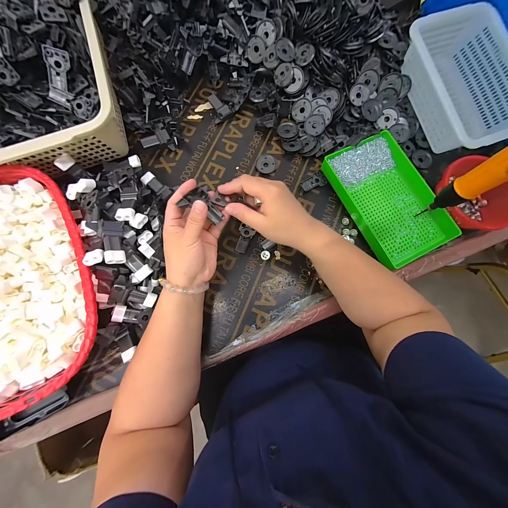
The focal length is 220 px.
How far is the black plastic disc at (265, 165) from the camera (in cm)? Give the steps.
Edge pixels: (255, 164), (276, 164)
True size ≈ 4.6 cm
Apparent size = 276 − 255 = 21 px
Distance = focal length × true size / apparent size = 220 × 4.6 / 21 = 48.2 cm
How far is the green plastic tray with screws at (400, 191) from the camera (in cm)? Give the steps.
Edge pixels: (356, 145), (426, 254)
True size ≈ 25.5 cm
Apparent size = √((426 − 356)² + (254 − 145)²) = 130 px
Distance = focal length × true size / apparent size = 220 × 25.5 / 130 = 43.2 cm
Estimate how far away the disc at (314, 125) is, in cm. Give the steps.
Edge pixels: (314, 113), (314, 136)
True size ≈ 4.8 cm
Apparent size = 136 − 113 = 23 px
Distance = focal length × true size / apparent size = 220 × 4.8 / 23 = 45.9 cm
